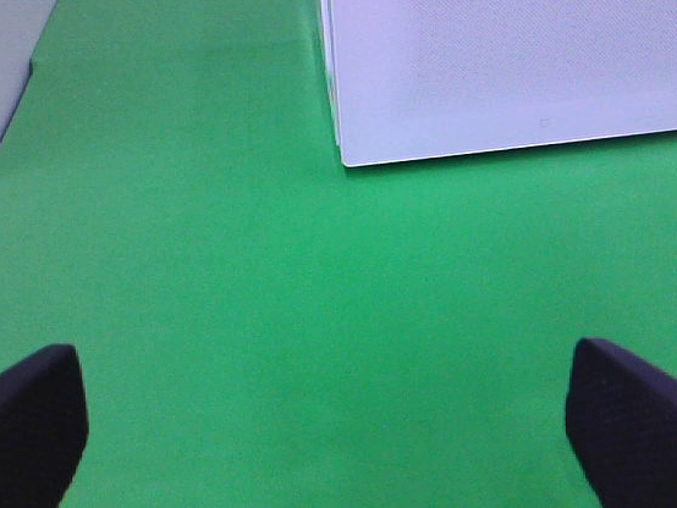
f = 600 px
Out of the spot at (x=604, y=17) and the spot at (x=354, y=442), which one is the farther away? spot at (x=604, y=17)
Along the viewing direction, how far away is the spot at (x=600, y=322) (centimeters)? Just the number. 43.2
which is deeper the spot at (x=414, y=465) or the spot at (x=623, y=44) spot at (x=623, y=44)
